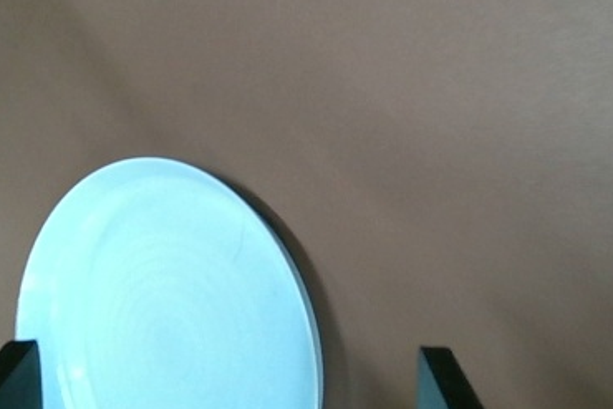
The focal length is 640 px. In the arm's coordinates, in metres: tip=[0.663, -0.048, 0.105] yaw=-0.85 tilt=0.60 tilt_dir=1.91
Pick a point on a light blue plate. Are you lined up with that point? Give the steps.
Light blue plate: pixel (164, 307)
Spot straight below the gripper: (390, 299)
Error right in the picture ≈ -0.117 m
Error up in the picture ≈ -0.012 m
Picture right, in the arm's axes = (cos(yaw), sin(yaw)) = (cos(-0.85), sin(-0.85)) = (0.660, -0.751)
Picture up, in the arm's axes = (-sin(yaw), cos(yaw)) = (0.751, 0.660)
Move = error right × picture right + error up × picture up = -0.117 × (0.660, -0.751) + (-0.012) × (0.751, 0.660) = (-0.086, 0.080) m
New position = tip + move = (0.663, -0.048) + (-0.086, 0.080) = (0.577, 0.032) m
Distance to move = √((-0.086)² + 0.080²) = 0.117 m
Lined up (within 0.02 m)? 0.117 ≥ 0.02, so no
